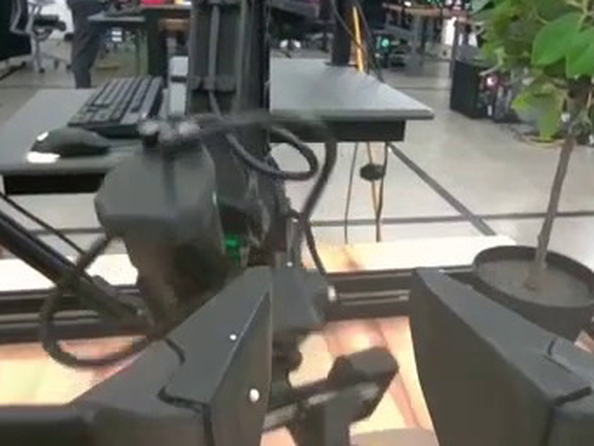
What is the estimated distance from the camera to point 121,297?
0.595 meters

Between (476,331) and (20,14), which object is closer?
(476,331)

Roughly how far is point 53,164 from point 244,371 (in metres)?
0.905

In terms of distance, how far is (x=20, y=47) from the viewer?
519.4 cm

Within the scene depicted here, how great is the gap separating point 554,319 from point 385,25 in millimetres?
5715

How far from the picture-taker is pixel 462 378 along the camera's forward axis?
0.275 ft

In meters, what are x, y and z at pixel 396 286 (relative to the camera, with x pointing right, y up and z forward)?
(0.120, -0.076, 0.687)

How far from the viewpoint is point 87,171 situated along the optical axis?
35.18 inches

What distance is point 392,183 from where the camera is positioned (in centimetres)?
353.0

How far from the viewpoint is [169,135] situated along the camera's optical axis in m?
0.318

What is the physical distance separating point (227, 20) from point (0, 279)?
1.536 feet

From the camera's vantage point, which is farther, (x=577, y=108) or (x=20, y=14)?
(x=20, y=14)

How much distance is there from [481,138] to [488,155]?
48.9 centimetres

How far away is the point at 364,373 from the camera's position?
32.6cm

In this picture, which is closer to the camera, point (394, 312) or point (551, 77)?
point (551, 77)

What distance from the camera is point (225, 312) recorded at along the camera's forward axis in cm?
8.3

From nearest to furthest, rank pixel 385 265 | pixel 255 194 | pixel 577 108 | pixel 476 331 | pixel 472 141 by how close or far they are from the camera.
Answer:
pixel 476 331, pixel 255 194, pixel 577 108, pixel 385 265, pixel 472 141

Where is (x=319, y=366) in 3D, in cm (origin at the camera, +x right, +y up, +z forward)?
(2.2, -14.1, 56.5)

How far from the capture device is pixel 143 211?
0.926 ft

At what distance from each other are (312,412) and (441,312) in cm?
23.5

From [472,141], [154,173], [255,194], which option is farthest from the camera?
[472,141]

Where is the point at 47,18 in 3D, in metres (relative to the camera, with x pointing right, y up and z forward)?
(-2.319, 1.907, 5.135)

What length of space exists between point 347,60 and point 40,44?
15.814 feet
